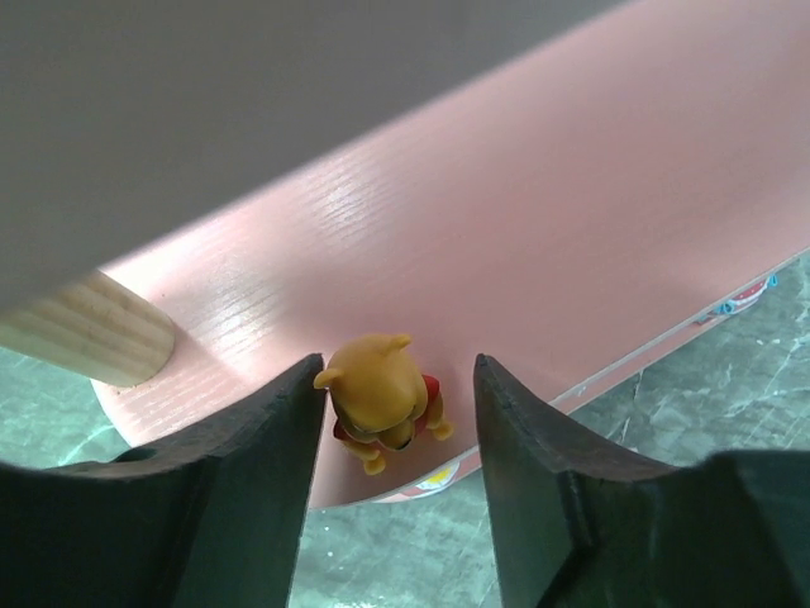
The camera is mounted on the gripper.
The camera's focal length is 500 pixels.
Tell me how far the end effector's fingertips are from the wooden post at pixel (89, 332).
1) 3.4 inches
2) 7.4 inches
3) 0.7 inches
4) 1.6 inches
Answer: 1
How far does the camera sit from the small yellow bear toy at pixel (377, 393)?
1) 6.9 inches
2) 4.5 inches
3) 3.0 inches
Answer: 2
